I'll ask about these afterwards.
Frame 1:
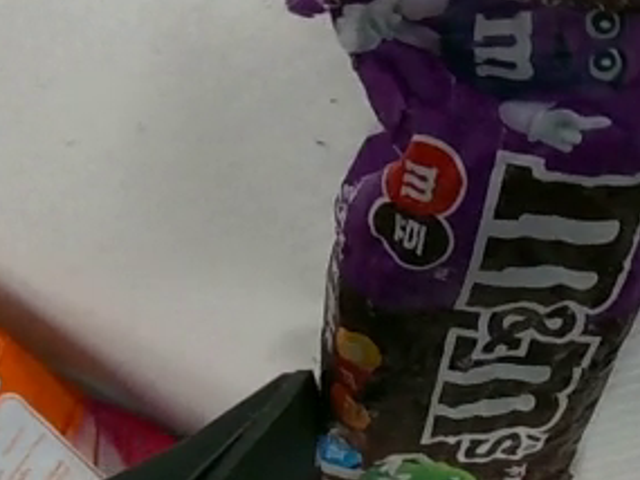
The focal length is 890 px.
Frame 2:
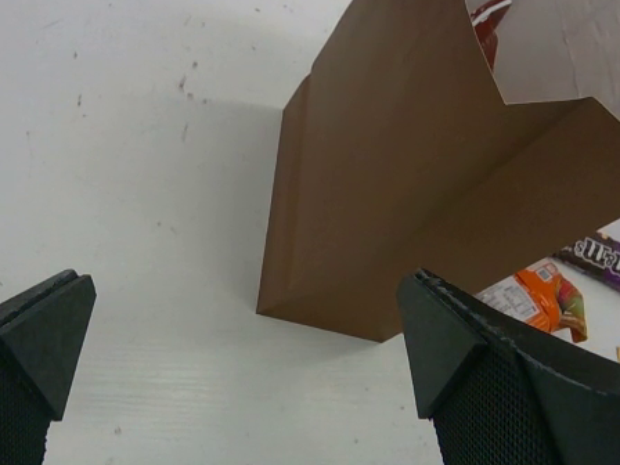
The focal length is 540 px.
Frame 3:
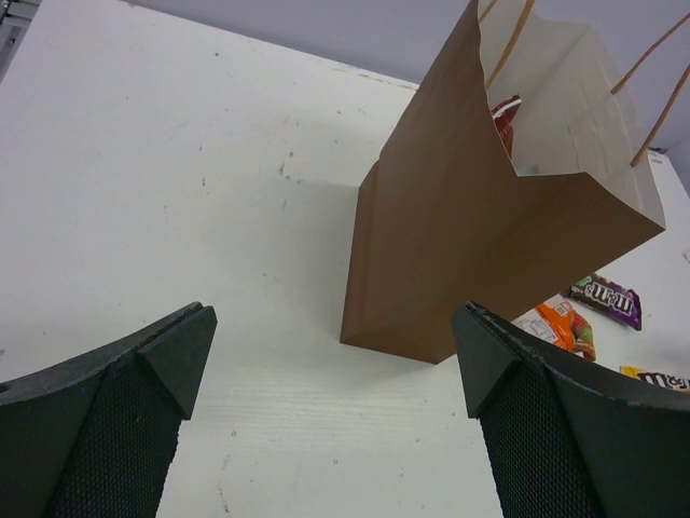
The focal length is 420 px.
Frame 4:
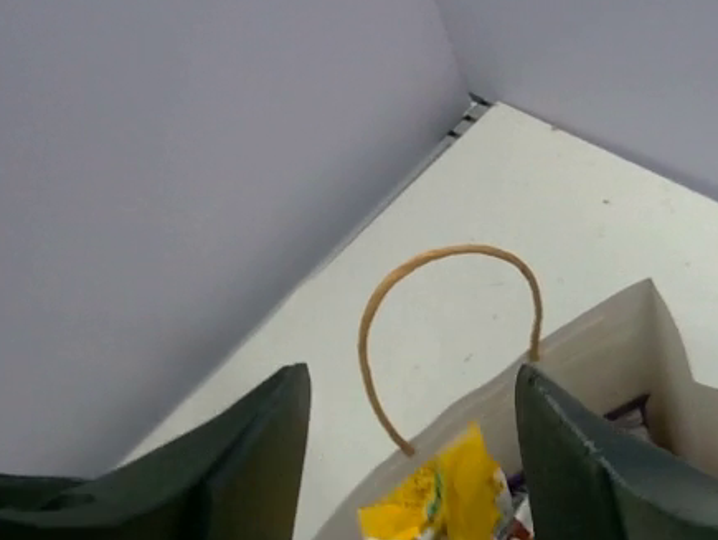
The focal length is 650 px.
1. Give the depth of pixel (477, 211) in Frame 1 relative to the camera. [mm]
around 102 mm
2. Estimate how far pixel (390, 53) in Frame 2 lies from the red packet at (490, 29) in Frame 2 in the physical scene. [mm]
around 126 mm
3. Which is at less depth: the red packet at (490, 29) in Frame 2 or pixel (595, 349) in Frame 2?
the red packet at (490, 29) in Frame 2
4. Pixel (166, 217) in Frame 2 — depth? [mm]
around 424 mm
